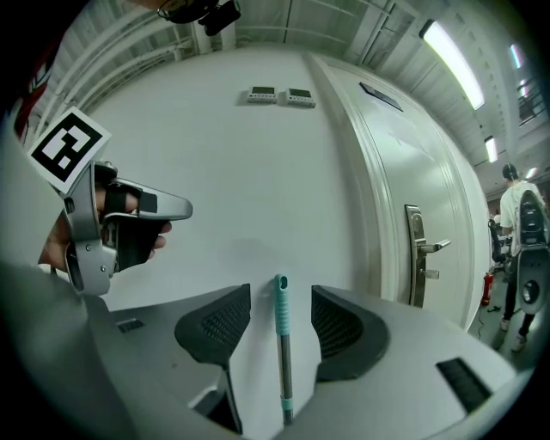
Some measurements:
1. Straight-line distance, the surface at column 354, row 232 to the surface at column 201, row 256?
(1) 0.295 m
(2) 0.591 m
1
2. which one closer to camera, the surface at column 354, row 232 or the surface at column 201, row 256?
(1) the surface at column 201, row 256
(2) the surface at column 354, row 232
1
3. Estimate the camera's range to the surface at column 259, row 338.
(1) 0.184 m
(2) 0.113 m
1
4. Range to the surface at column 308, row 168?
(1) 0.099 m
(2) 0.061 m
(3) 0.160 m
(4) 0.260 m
4
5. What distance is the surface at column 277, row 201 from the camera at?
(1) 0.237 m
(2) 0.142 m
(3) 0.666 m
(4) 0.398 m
1
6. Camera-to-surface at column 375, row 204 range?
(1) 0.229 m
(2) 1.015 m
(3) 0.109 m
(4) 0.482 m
1
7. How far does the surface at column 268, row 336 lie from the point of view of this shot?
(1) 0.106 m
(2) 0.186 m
2
